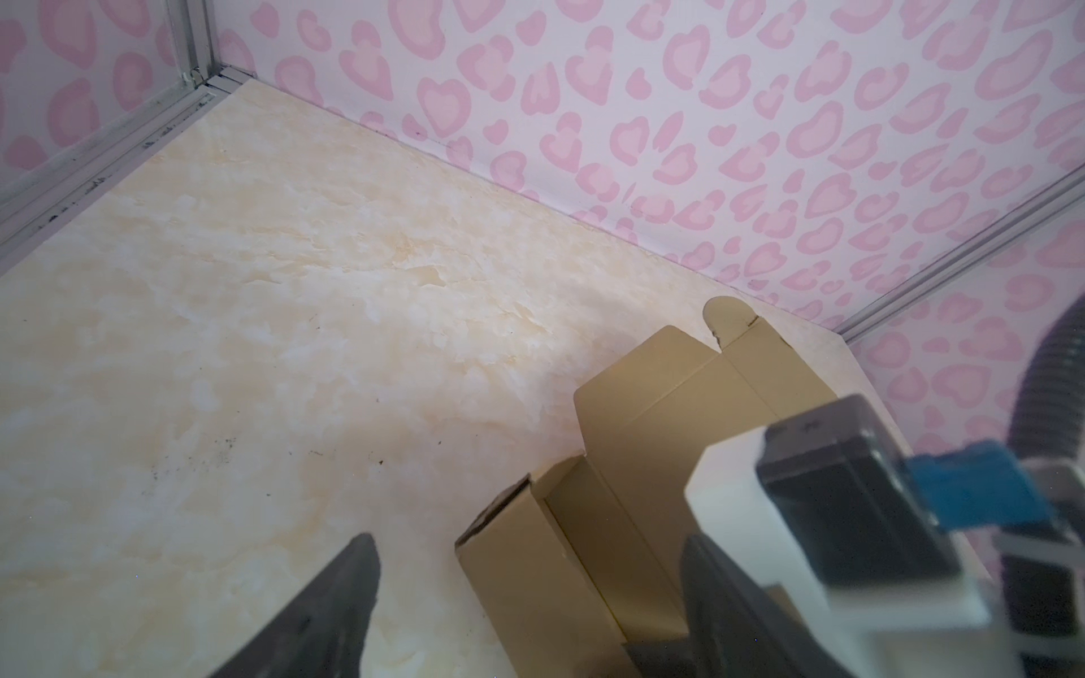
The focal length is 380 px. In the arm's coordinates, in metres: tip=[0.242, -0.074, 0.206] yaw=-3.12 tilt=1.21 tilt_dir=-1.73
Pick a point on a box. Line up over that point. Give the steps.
Box: at (567, 554)
Going straight down, the gripper lands at: (387, 637)
Offset right in the image ~ 0.049 m
Offset up in the image ~ 0.018 m
Image right, in the arm's axes = (cos(yaw), sin(yaw)) = (cos(-3.12), sin(-3.12)) = (-1.000, -0.022)
Image up, in the arm's axes = (-sin(yaw), cos(yaw)) = (0.022, -1.000)
Move = offset right * image right + offset up * image up = 0.049 * (-1.000, -0.022) + 0.018 * (0.022, -1.000) = (-0.049, -0.019) m
Target = tip + move = (0.242, -0.074) + (-0.049, -0.019) = (0.193, -0.093) m
Distance to move = sqrt((-0.049)**2 + (-0.019)**2) = 0.053 m
Lined up before moving (within 0.02 m)? 0.053 >= 0.02, so no
